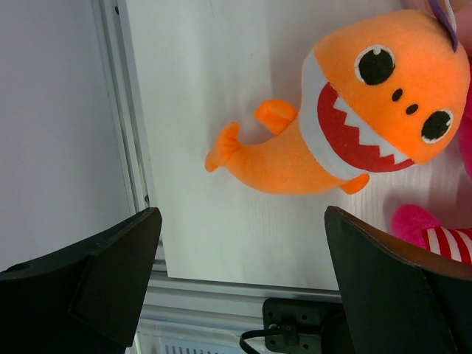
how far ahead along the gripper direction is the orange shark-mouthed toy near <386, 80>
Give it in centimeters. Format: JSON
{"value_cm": 7.9}
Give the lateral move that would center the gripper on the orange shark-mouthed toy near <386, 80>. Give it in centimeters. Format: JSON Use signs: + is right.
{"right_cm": 8.9}
